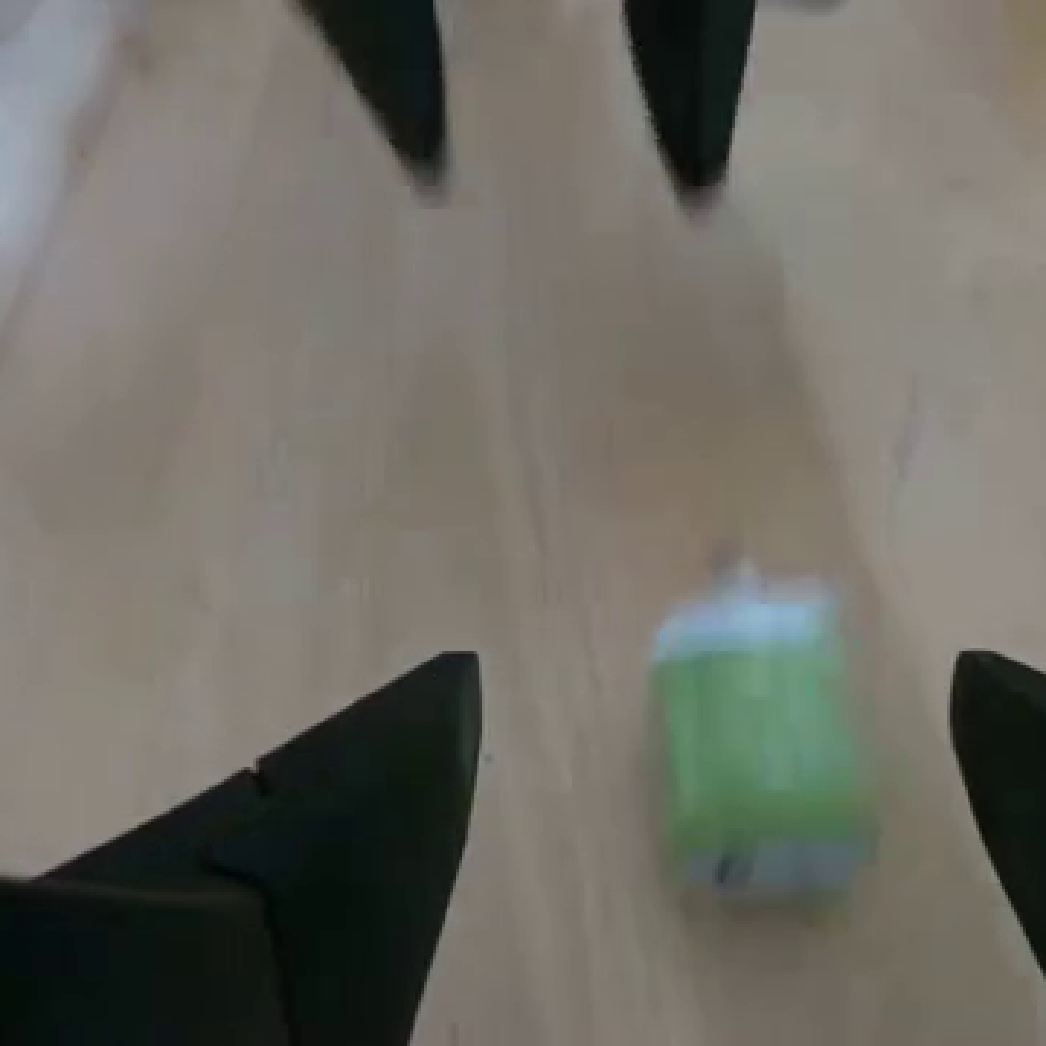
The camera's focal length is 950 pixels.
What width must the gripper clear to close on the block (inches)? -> 1.1 inches
